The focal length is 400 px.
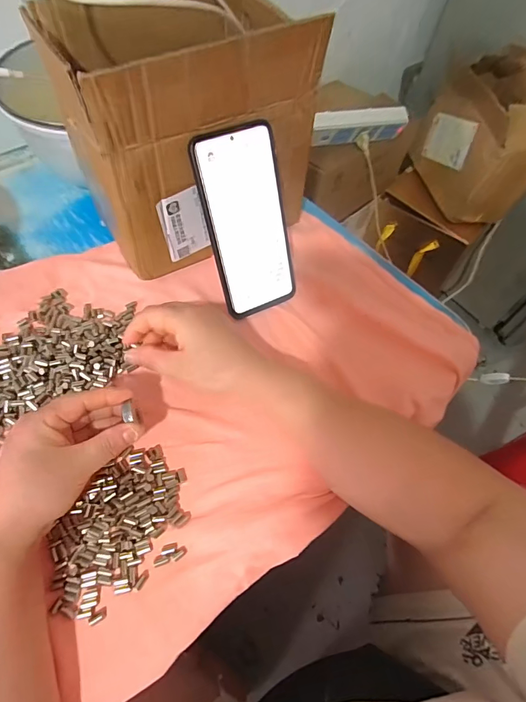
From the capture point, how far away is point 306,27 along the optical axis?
334 millimetres

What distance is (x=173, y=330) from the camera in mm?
320

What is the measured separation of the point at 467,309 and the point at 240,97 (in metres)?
0.998

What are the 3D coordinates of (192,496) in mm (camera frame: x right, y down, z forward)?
(-59, 120, 319)

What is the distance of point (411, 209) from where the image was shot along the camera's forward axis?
0.899 meters

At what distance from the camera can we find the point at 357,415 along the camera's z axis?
0.307 meters

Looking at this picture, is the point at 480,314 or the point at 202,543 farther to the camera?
the point at 480,314

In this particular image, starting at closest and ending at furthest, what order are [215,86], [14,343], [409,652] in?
[215,86]
[14,343]
[409,652]

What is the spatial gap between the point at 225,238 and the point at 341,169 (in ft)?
1.318

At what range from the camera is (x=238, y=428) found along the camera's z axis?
0.355 m

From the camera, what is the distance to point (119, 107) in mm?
297

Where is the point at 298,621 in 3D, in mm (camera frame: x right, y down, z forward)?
(65, 507, 713)

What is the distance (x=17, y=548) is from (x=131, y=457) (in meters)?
0.107

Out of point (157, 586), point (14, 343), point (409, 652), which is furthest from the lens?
point (409, 652)

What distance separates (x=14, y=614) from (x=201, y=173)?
346 millimetres

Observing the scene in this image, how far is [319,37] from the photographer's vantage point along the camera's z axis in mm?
347

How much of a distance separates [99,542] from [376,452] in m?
0.220

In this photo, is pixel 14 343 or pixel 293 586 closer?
pixel 14 343

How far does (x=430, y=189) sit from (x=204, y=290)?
26.43 inches

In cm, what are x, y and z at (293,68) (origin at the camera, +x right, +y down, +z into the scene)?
(2.4, -22.7, 35.5)

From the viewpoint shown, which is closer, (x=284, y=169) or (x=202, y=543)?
(x=202, y=543)

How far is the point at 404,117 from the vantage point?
0.703m

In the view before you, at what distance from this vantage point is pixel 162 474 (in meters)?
0.322
